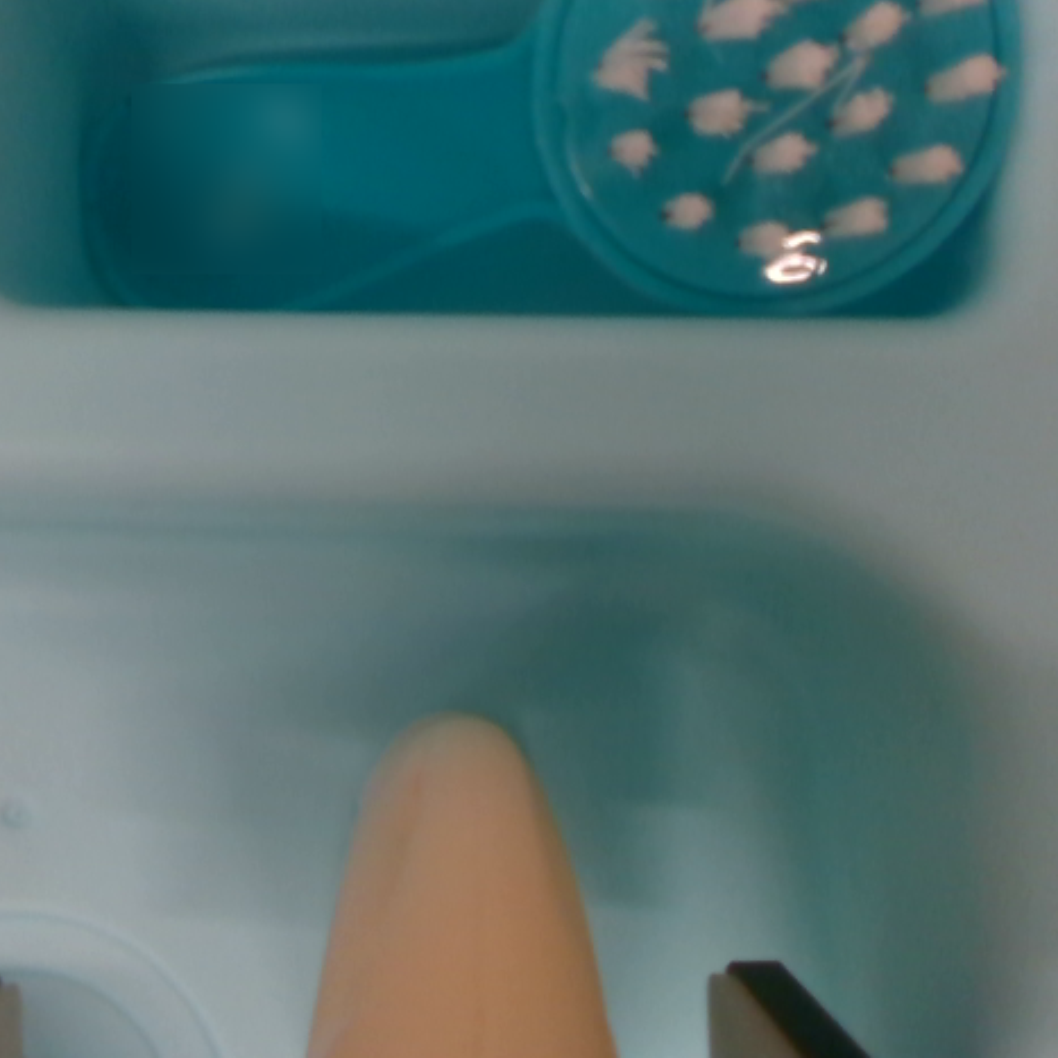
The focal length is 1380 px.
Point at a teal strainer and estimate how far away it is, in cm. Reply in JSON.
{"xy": [757, 141], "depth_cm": 11.3}
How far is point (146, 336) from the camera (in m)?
0.12
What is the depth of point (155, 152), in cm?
15.3
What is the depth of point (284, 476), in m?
0.12
